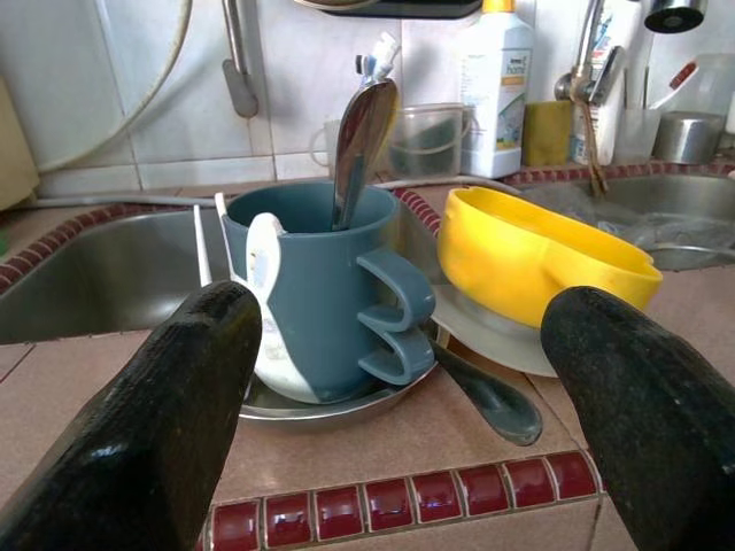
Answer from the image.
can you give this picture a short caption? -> A robot gripper reaches toward dishes on a tiled counter beside a kitchen sink.
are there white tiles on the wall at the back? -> yes, there are
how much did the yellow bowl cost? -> can't tell from the photo
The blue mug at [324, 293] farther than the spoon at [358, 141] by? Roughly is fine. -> 36 mm.
